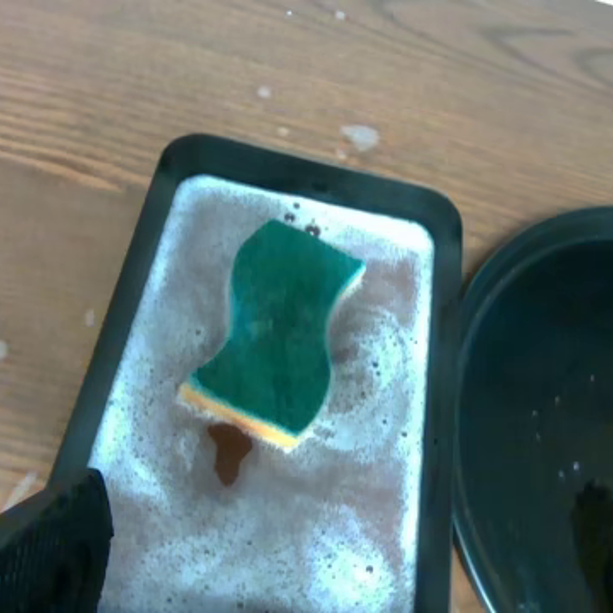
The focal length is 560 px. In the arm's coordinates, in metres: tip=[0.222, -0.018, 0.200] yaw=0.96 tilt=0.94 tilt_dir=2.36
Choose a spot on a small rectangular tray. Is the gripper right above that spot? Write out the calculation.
Small rectangular tray: at (223, 555)
Going straight down, the gripper lands at: (245, 554)
Gap right in the picture ~ -0.010 m
Gap up in the picture ~ -0.001 m
Picture right, in the arm's axes = (cos(yaw), sin(yaw)) = (cos(0.96), sin(0.96)) = (0.574, 0.819)
Picture up, in the arm's axes = (-sin(yaw), cos(yaw)) = (-0.819, 0.574)
Move = gap right * picture right + gap up * picture up = -0.010 * (0.574, 0.819) + (-0.001) * (-0.819, 0.574) = (-0.005, -0.009) m
Goal = tip + move = (0.222, -0.018) + (-0.005, -0.009) = (0.217, -0.027) m
Length of the move = sqrt((-0.005)**2 + (-0.009)**2) = 0.010 m
Lined up (within 0.02 m)? 0.010 < 0.02, so yes
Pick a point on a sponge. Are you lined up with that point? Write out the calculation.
Sponge: at (257, 385)
Going straight down, the gripper lands at: (245, 554)
Gap right in the picture ~ -0.003 m
Gap up in the picture ~ 0.079 m
Picture right, in the arm's axes = (cos(yaw), sin(yaw)) = (cos(0.96), sin(0.96)) = (0.574, 0.819)
Picture up, in the arm's axes = (-sin(yaw), cos(yaw)) = (-0.819, 0.574)
Move = gap right * picture right + gap up * picture up = -0.003 * (0.574, 0.819) + 0.079 * (-0.819, 0.574) = (-0.066, 0.043) m
Goal = tip + move = (0.222, -0.018) + (-0.066, 0.043) = (0.156, 0.025) m
Length of the move = sqrt((-0.066)**2 + 0.043**2) = 0.079 m
Lined up (within 0.02 m)? 0.079 >= 0.02, so no
